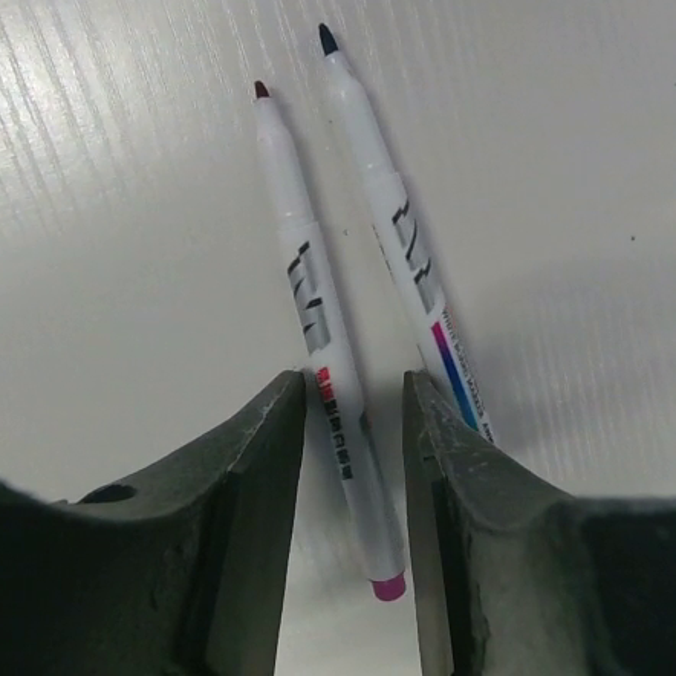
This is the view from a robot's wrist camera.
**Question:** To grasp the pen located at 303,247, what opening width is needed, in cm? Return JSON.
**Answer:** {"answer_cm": 1.0}

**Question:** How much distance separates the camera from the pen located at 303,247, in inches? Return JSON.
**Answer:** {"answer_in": 5.6}

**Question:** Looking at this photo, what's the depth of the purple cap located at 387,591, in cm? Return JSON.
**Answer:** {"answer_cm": 16.3}

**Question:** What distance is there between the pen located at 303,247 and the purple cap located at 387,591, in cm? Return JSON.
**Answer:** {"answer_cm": 9.6}

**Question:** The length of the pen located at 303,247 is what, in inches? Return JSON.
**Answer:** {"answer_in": 5.4}

